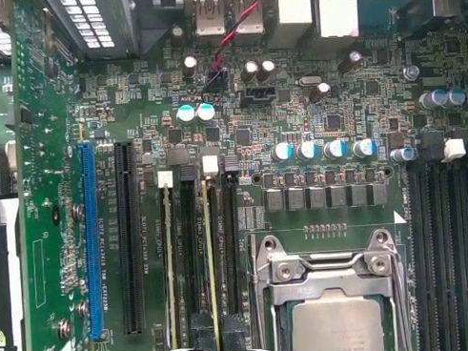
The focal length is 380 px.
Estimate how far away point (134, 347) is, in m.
0.182
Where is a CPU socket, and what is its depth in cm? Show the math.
Position in the image: (337, 325)
Edge pixels: (255, 317), (407, 309)
Apparent size = √((407 − 255)² + (317 − 309)²) = 152 px
True size ≈ 7.6 cm
Distance from the camera = focal length × true size / apparent size = 380 × 7.6 / 152 = 19.0 cm
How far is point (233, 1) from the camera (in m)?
0.173
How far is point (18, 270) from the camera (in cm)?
11.3
